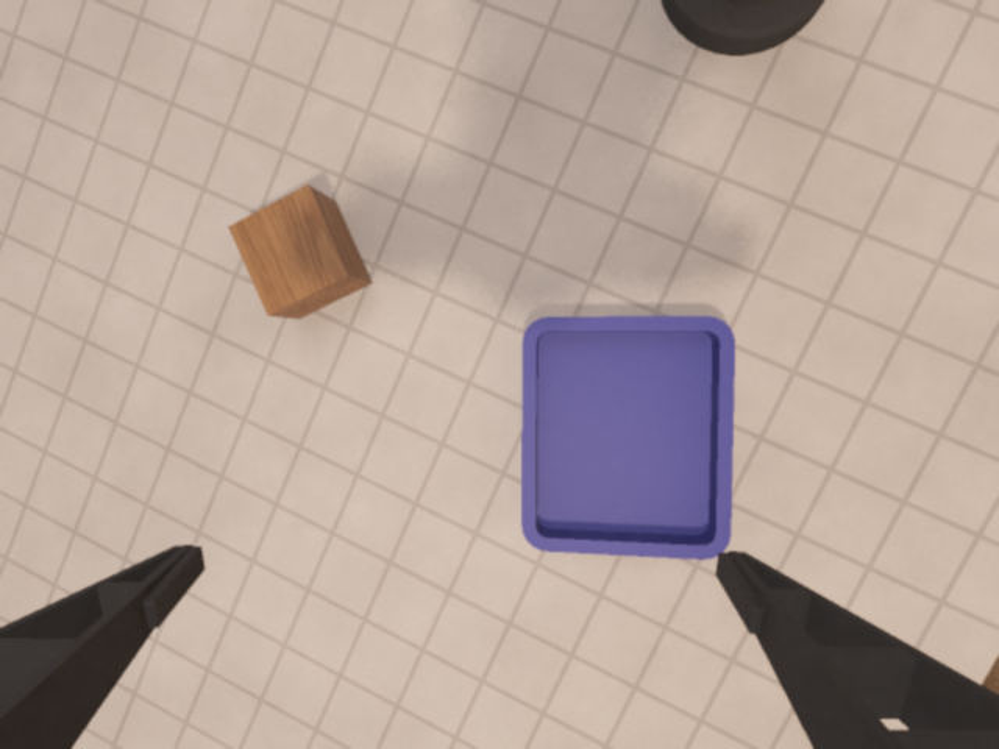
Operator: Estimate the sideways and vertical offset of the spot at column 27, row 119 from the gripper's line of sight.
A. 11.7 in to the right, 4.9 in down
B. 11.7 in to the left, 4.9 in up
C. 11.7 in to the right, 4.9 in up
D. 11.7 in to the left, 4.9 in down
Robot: B
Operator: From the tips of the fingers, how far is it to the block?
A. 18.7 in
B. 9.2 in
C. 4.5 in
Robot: B
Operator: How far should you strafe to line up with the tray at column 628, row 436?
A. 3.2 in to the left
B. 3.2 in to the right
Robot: B
